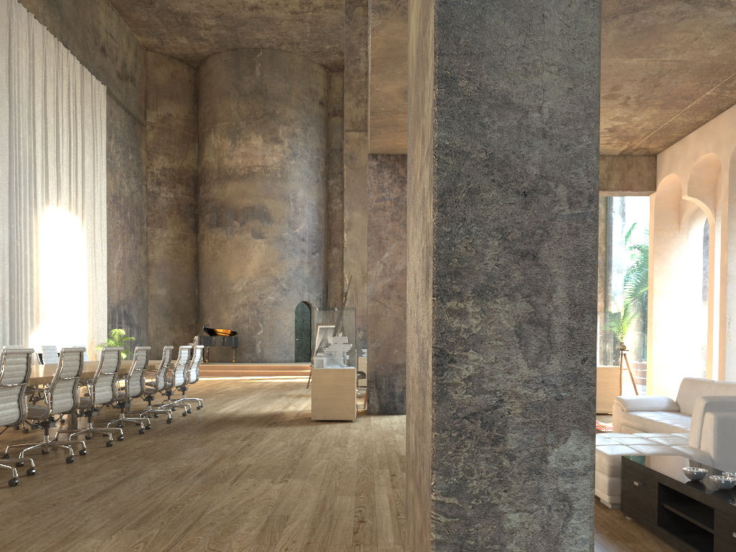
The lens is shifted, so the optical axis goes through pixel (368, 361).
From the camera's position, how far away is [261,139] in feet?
74.1

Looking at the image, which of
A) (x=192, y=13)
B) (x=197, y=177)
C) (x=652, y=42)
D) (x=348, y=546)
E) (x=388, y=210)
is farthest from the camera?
(x=197, y=177)

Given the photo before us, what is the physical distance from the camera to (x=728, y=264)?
7492mm

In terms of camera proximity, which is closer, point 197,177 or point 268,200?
point 268,200

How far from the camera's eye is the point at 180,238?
2368cm

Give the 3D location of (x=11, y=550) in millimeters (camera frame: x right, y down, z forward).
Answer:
(-1830, 970, 3245)

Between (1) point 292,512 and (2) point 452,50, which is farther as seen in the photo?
(1) point 292,512

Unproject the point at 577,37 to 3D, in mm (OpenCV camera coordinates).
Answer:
(558, -864, 1682)

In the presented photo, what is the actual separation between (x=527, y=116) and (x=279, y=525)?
2.75 m

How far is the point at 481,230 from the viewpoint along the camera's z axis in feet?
5.56

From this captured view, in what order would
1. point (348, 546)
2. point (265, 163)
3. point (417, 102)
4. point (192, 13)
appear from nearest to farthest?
point (417, 102)
point (348, 546)
point (192, 13)
point (265, 163)

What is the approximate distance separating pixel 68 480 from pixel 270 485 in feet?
5.23

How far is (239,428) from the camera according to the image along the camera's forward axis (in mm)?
7912

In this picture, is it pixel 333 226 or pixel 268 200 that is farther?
pixel 333 226

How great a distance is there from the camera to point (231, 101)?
2268cm

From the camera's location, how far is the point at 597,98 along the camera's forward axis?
1686mm

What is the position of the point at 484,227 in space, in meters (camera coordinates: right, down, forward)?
(0.31, -0.36, 1.70)

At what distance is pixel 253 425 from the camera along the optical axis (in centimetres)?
819

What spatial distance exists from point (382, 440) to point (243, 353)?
1659 centimetres

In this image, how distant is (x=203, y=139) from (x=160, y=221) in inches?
137

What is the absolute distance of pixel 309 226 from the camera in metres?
23.5

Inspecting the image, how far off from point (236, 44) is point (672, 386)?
19.5m

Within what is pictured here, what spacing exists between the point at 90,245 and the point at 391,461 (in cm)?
1518
